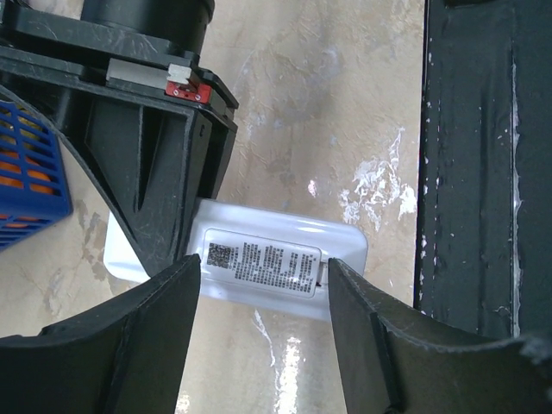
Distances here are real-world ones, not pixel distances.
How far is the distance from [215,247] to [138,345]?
0.250 feet

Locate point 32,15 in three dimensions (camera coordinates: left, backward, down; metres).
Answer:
(0.101, -0.135, -0.079)

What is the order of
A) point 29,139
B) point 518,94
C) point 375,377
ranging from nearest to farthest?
point 375,377 < point 518,94 < point 29,139

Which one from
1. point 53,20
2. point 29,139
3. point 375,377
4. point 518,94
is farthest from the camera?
point 29,139

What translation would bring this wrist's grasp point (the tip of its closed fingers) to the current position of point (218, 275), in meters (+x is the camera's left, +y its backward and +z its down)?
(0.021, -0.009, 0.006)

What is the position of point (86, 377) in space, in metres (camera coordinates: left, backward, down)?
(0.036, -0.061, 0.031)

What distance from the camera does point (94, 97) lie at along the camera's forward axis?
0.150m

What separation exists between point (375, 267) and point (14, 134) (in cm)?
34.5

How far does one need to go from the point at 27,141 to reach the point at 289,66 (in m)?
0.263

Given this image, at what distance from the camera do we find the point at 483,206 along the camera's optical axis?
9.64 inches

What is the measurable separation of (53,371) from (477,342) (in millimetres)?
73

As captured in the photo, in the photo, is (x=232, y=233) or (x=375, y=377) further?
(x=232, y=233)

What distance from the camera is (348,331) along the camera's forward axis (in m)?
0.107

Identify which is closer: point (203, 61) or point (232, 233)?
point (232, 233)

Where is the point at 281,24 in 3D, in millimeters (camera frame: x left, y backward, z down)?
(0, -325, -180)

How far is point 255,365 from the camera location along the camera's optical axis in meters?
0.274

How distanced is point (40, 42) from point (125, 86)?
0.039 meters

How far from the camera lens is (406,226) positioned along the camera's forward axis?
26.2cm

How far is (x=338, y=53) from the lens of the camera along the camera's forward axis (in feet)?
0.995

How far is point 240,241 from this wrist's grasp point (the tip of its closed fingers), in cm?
1.7

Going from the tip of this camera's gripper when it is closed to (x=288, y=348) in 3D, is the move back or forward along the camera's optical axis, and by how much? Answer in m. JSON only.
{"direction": "forward", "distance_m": 0.121}

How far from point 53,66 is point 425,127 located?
0.815ft

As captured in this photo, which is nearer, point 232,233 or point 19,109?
point 232,233

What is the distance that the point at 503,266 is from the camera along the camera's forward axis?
23.4 centimetres

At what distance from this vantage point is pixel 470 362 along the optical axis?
0.043m

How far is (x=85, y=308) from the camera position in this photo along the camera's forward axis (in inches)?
12.85

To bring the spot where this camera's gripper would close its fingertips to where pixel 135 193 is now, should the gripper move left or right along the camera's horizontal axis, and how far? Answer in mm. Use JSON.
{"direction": "left", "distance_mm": 57}
